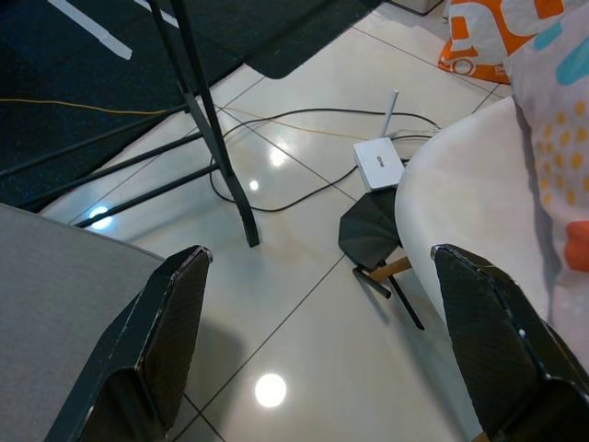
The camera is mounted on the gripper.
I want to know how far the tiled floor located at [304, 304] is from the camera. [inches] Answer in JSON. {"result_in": 31.9}
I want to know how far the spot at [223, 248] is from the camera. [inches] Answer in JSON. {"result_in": 34.6}
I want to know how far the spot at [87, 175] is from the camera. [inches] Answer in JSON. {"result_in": 38.3}
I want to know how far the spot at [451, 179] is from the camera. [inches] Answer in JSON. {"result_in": 19.0}
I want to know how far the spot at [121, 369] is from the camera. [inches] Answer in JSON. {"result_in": 2.6}
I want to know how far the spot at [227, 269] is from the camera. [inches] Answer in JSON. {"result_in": 33.6}
